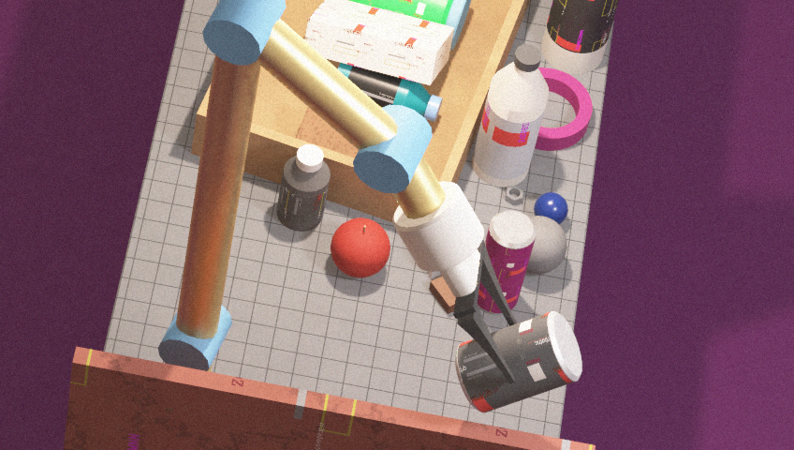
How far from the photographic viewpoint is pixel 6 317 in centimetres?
474.7

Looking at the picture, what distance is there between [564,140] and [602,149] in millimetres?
1003

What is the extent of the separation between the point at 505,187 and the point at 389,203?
15.6 cm

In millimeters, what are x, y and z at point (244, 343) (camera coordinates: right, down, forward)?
(-170, 132, 3856)

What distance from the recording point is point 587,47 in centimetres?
411.4

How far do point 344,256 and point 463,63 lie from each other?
14.33 inches

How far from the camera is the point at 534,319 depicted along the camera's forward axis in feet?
11.313

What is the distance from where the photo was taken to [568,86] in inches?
161.80

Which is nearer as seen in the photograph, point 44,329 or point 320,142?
point 320,142

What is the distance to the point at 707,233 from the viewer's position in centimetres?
499.7

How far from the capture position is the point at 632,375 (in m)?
4.830

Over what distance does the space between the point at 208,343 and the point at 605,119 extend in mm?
1593

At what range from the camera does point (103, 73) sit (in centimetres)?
502.4

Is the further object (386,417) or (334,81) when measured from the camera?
(386,417)

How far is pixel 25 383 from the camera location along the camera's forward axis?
4687 mm

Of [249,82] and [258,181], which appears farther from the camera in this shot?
[258,181]

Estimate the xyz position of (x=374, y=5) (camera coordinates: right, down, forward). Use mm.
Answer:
(-27, -260, 4089)
